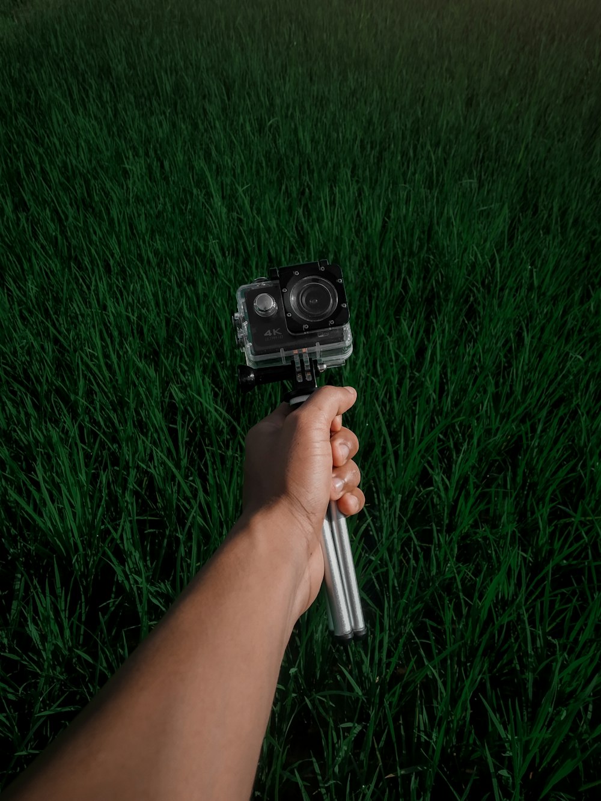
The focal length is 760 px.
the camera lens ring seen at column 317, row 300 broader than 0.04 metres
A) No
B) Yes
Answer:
A
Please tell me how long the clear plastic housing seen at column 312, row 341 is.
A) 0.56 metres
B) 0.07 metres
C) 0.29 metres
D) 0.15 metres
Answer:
B
